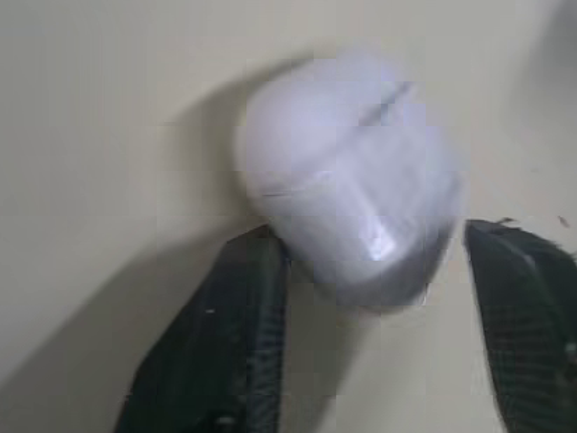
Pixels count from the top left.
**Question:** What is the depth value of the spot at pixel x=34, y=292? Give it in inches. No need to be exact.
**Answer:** About 3 in from the camera.

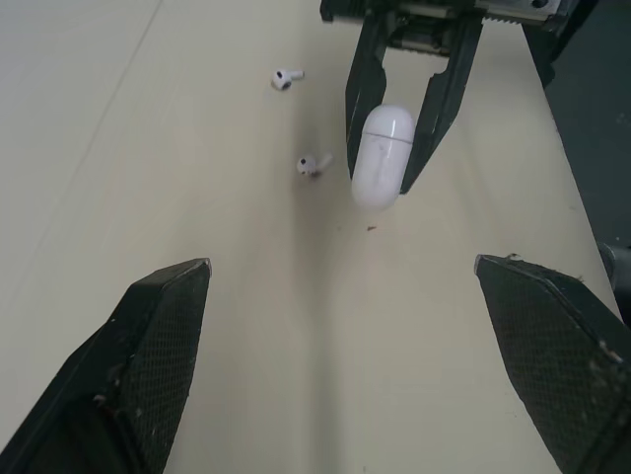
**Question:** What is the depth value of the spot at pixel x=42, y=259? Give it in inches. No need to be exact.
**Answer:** About 10 in from the camera.

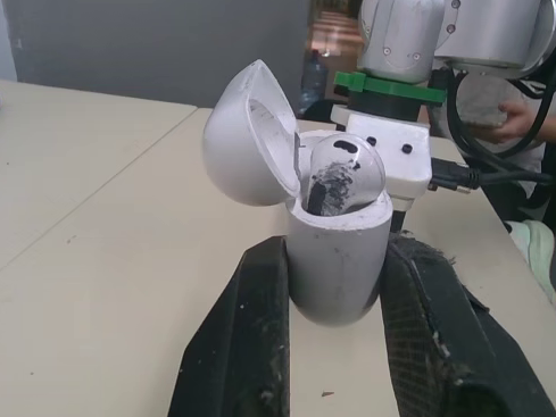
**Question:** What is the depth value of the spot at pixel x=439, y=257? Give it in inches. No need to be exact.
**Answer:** About 3 in from the camera.

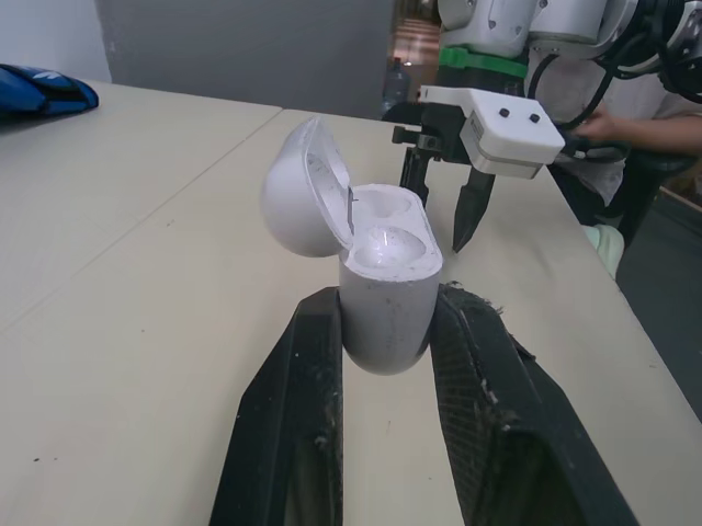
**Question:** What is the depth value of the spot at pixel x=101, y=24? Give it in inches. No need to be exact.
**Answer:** About 30 in from the camera.

